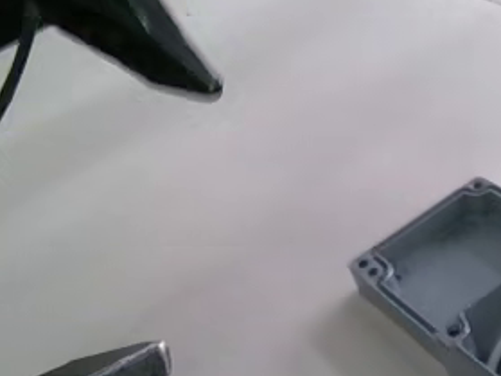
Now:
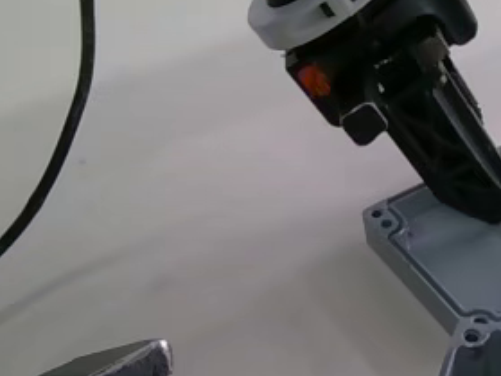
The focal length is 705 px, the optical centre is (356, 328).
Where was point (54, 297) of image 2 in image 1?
out of view
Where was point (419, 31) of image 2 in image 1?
moved
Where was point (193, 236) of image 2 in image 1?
[194, 316]
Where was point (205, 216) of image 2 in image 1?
[204, 295]
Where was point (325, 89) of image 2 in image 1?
moved
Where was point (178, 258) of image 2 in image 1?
[183, 339]
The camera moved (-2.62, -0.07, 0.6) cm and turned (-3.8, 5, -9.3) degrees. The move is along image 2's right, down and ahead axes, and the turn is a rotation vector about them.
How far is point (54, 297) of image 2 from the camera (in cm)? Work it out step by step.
Match in image 1: out of view, so can't triangulate
Depth ≈ 28.9 cm
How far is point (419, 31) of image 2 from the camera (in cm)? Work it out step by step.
Match in image 1: it moved, so can't triangulate
Depth ≈ 22.7 cm
